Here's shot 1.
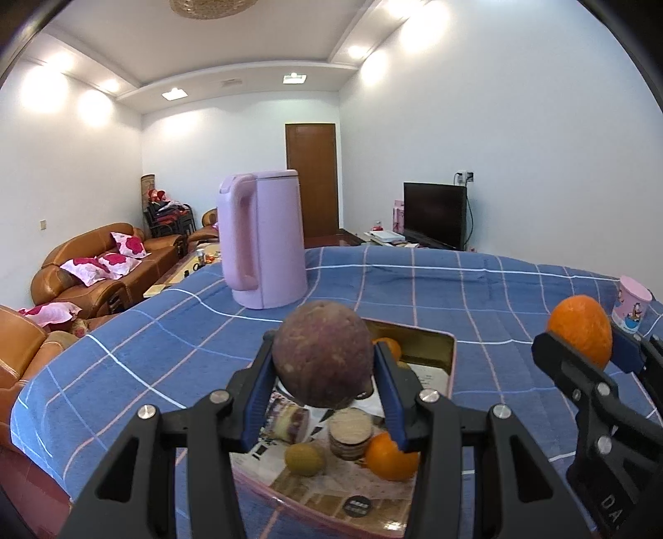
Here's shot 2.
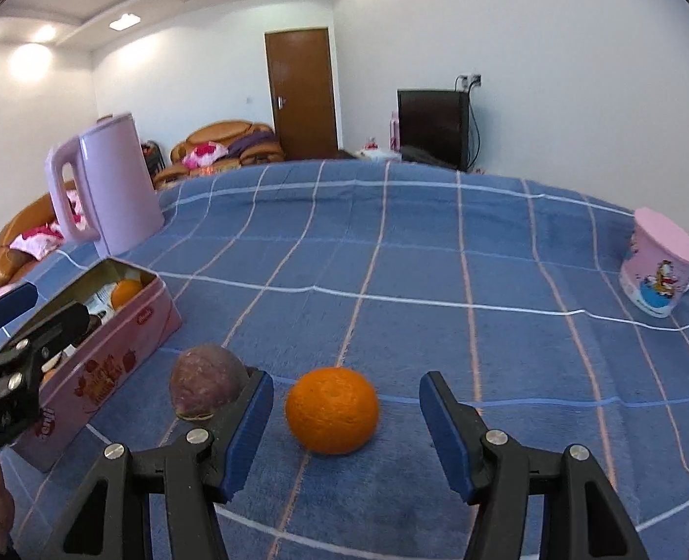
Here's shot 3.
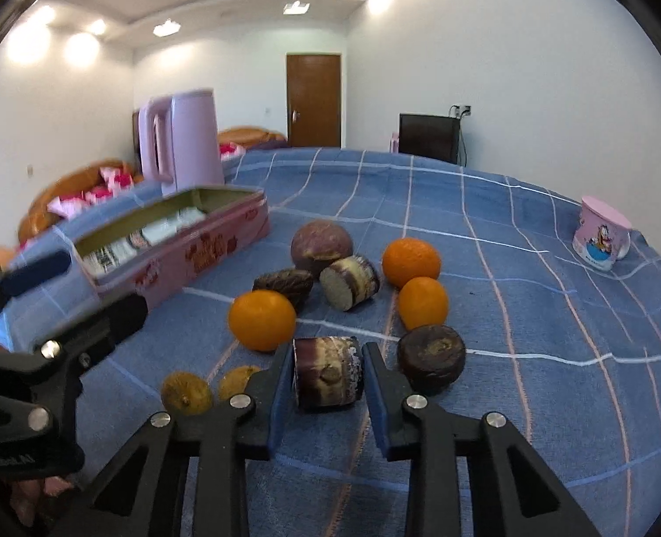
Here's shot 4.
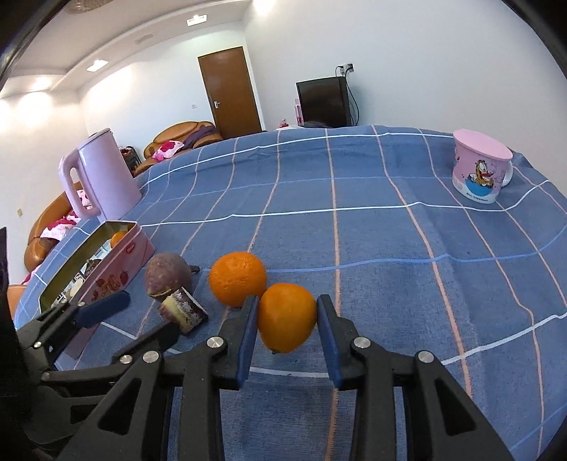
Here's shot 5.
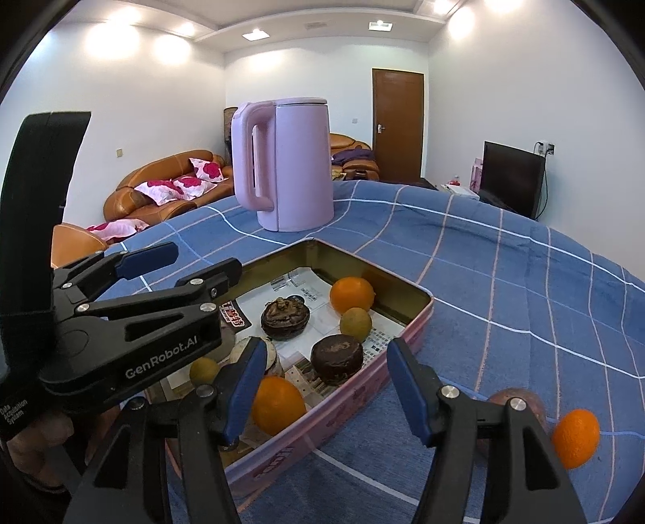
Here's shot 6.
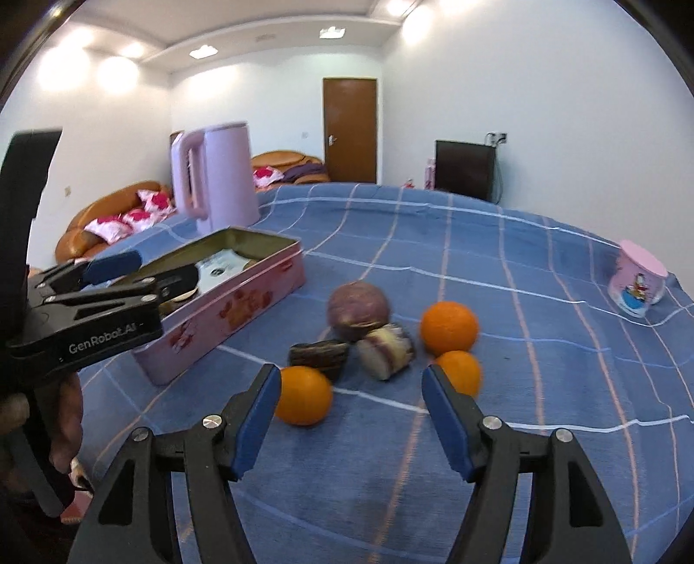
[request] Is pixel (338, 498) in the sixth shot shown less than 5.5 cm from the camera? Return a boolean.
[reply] false
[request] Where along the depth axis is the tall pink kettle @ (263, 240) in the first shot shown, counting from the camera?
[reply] 36 cm
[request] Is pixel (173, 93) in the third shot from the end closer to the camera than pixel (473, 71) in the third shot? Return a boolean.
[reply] false
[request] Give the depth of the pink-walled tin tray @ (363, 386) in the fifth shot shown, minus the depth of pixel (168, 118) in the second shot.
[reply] -305 cm
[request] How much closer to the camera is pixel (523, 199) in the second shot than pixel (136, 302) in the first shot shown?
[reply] 140 cm
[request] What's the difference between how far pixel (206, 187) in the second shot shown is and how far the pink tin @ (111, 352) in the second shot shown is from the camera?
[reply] 26 cm
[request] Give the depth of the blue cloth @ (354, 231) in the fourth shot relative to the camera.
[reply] 22 cm
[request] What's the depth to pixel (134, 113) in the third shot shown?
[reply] 300 cm
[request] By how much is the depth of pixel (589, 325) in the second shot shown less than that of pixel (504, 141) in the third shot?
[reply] 93 cm
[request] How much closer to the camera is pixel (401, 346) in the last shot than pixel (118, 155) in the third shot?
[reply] 260 cm
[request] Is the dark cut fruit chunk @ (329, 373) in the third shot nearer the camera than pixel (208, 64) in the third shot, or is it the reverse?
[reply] the dark cut fruit chunk @ (329, 373) in the third shot
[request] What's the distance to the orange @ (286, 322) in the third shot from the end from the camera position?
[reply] 10 cm
